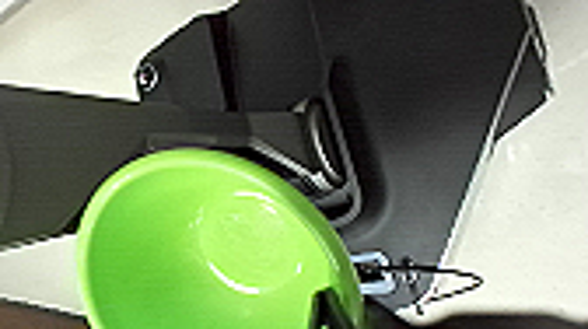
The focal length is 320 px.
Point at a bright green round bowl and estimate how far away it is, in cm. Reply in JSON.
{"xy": [222, 239], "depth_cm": 17.2}
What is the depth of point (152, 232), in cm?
16.3
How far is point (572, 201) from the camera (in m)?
0.572
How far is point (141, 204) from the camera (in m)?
0.156
